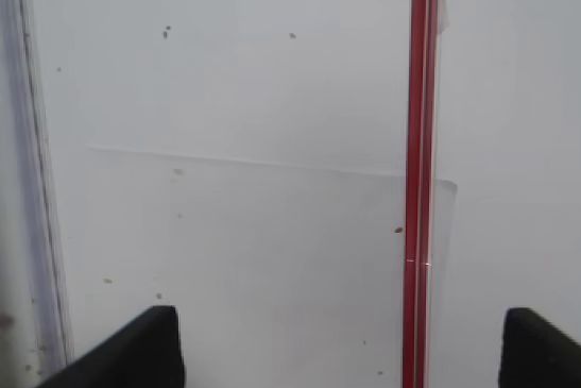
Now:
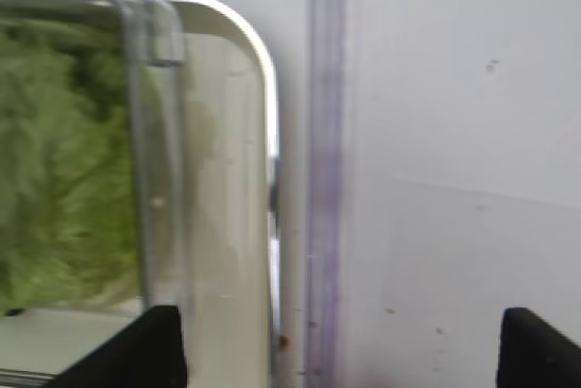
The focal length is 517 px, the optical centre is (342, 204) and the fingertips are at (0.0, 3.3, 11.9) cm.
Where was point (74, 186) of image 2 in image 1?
out of view
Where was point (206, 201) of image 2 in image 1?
out of view
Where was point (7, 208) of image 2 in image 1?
out of view
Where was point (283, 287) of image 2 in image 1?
out of view
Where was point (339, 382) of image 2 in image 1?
[68, 354]
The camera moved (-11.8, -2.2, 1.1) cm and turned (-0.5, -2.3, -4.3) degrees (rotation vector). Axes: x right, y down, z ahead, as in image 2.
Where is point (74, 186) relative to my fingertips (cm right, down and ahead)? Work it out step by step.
Same point in image 1: out of view, so can't triangulate
Depth ≈ 18.8 cm
Right of the camera ≈ -9.6 cm
Down from the camera ≈ -0.6 cm
Offset = (right, down, depth) − fingertips = (-9.6, -0.6, 18.8) − (0.0, 3.3, 11.9) = (-9.6, -3.9, 6.9) cm
Would the fingertips close on that exact spot? no
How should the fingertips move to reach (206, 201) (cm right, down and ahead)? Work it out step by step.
Same point in image 1: out of view, so can't triangulate
Depth ≈ 21.9 cm
Right of the camera = (x − centre x) × depth ÷ focal length = (206 − 342) × 21.9 ÷ 517 = -5.8 cm
Down from the camera = (y − centre y) × depth ÷ focal length = (201 − 204) × 21.9 ÷ 517 = -0.1 cm
Offset = (right, down, depth) − fingertips = (-5.8, -0.1, 21.9) − (0.0, 3.3, 11.9) = (-5.8, -3.4, 10.0) cm
Would the fingertips close on that exact spot? no
